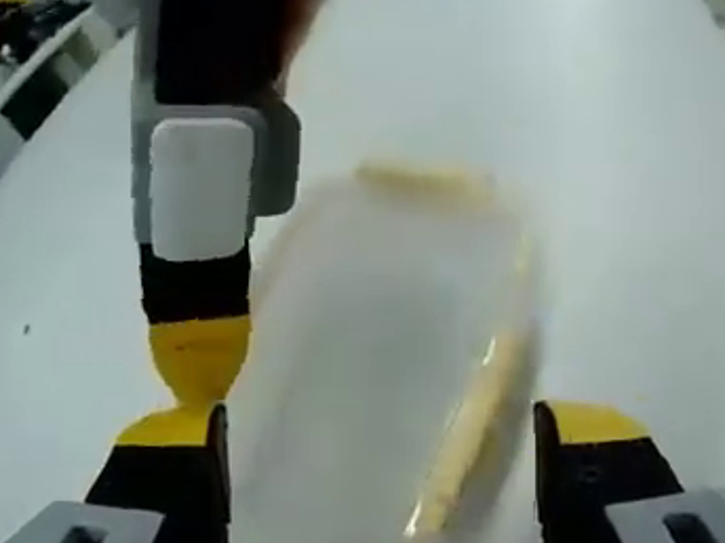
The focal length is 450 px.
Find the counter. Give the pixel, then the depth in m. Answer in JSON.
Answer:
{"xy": [643, 116], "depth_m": 0.229}

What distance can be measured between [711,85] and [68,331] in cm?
54.2

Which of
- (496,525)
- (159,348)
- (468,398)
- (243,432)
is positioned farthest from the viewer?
(243,432)

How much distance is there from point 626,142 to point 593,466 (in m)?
0.22

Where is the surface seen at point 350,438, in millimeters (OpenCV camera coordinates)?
(-6, 80, 204)

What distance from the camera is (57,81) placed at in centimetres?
220.1

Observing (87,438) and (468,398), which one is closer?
(468,398)

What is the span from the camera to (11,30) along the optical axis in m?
2.10

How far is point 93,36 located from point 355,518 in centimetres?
282.7

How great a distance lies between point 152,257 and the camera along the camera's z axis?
0.306 ft

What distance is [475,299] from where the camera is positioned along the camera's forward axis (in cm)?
21.8

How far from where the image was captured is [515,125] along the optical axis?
26.7 centimetres

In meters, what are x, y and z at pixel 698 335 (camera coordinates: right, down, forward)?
(0.149, 0.036, 0.159)

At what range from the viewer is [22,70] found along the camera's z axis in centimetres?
192.7

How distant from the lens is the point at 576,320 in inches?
7.49

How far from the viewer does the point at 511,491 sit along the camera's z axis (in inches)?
6.46

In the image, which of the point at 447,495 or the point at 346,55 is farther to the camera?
the point at 346,55

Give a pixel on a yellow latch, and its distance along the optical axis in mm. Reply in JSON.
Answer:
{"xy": [477, 417], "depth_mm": 185}

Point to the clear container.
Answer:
[376, 409]

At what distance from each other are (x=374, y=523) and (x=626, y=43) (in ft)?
1.17
